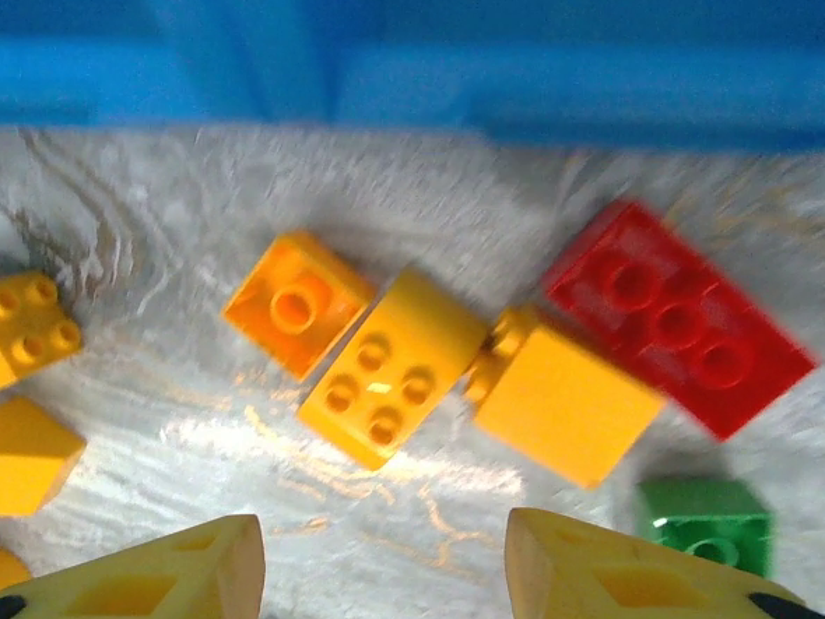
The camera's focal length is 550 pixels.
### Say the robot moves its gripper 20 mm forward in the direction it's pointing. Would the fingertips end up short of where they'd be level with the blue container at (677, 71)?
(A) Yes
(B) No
(A)

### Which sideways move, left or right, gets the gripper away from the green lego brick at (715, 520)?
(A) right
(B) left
(B)

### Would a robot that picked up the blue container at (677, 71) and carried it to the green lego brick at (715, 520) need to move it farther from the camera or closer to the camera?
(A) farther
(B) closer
(A)

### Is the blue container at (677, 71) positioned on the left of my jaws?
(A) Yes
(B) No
(B)

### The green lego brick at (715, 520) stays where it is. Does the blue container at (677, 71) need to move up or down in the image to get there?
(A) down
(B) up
(A)

